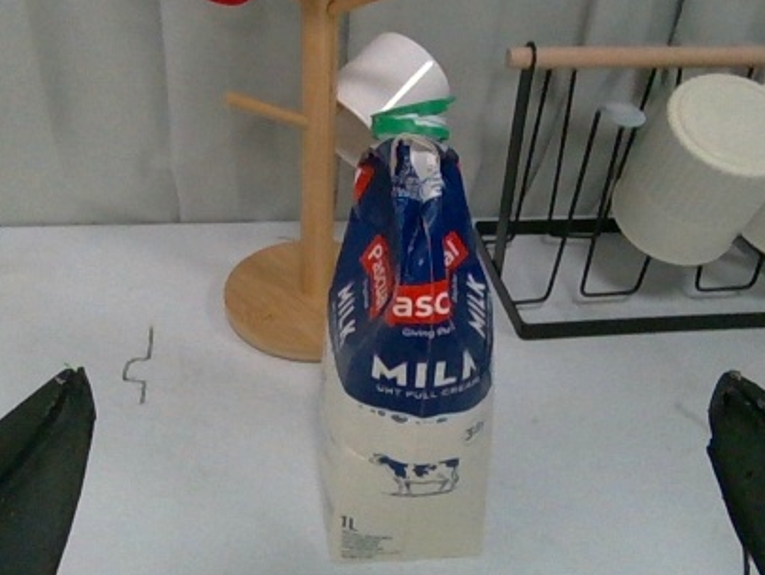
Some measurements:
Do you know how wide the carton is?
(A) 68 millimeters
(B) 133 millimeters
(A) 68 millimeters
